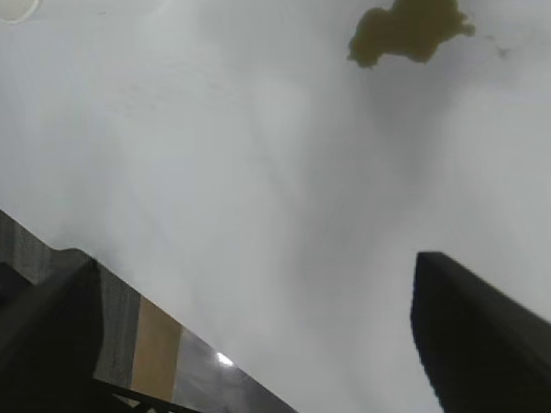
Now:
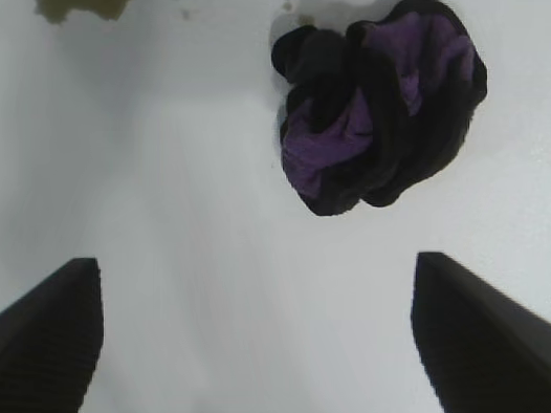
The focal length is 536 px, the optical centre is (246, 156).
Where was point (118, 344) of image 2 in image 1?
[406, 377]
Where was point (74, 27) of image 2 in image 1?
[384, 72]
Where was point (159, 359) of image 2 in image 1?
hidden
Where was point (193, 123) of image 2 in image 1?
[502, 159]
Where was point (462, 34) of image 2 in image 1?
out of view
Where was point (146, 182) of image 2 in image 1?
[444, 217]
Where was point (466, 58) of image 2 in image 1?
out of view
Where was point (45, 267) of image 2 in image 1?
[337, 291]
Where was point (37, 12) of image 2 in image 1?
[350, 58]
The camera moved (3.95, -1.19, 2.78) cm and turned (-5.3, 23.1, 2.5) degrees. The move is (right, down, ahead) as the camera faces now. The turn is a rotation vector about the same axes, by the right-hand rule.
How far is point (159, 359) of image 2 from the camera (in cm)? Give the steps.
Match in image 1: hidden, so can't triangulate
Estimated depth ≈ 32.1 cm
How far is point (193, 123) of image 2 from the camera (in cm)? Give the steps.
Match in image 1: (502, 159)
Lens distortion: small
With the camera's turn undone = (502, 159) rotated by (5.3, -23.1, -2.5) degrees = (268, 105)
Parallax in x = 268 - 193 = 75 px
Pixels from centre = 268 - 246 = 22 px
Depth = (focal length * move right - pixels from centre * move ahead) / parallax = (536 * 3.95 - 22 * 2.78) / 75 = (2117.2 - 61.16) / 75 = 2056.04 / 75 = 27.4 cm
